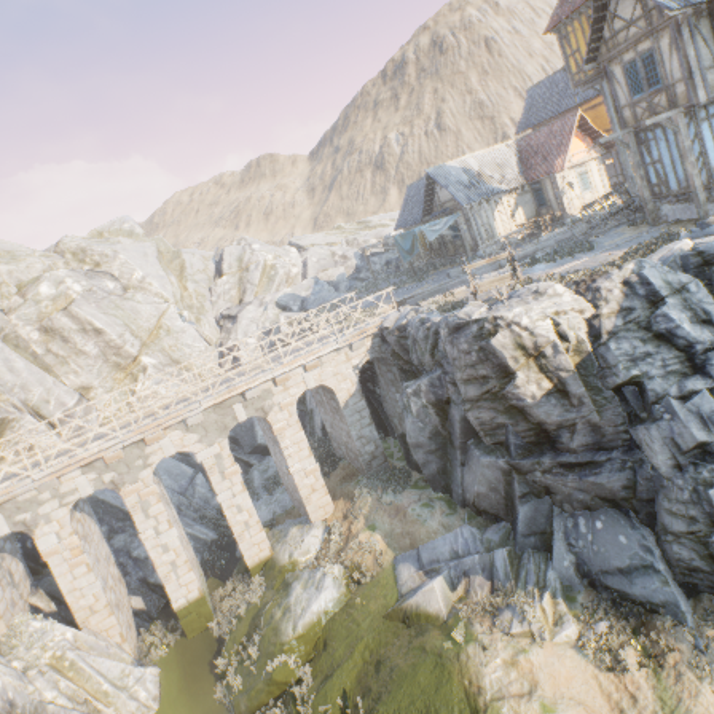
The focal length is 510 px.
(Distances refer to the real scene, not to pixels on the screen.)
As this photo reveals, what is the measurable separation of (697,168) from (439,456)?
14.1 m

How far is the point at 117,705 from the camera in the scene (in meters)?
16.9

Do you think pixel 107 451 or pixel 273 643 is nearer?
pixel 273 643

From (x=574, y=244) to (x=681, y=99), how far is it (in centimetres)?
640

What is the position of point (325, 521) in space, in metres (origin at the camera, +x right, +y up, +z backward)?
(-1.35, -6.83, -21.88)

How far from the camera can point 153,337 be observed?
35.3 m

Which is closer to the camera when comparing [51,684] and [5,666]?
[5,666]

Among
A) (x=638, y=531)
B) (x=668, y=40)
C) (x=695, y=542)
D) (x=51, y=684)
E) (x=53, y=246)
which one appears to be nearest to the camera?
(x=695, y=542)

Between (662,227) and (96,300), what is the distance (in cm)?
3270

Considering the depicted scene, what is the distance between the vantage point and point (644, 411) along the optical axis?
13605 millimetres

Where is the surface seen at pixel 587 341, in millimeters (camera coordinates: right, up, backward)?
(6293, 460, -14251)

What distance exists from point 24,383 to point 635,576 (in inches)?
1156

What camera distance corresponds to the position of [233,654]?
58.5 ft

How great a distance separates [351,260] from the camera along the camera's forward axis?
147ft

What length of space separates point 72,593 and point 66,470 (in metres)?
4.47

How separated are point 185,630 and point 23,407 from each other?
49.3 feet

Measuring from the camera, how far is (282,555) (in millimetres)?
20808

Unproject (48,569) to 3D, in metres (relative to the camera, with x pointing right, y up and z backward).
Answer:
(-13.27, -9.05, -22.13)

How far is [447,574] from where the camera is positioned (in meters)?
16.4

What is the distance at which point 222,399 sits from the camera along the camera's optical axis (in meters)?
19.7

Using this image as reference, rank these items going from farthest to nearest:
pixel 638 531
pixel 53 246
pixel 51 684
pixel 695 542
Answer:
1. pixel 53 246
2. pixel 51 684
3. pixel 638 531
4. pixel 695 542

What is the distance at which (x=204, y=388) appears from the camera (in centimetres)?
2238

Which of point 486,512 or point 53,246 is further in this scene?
point 53,246
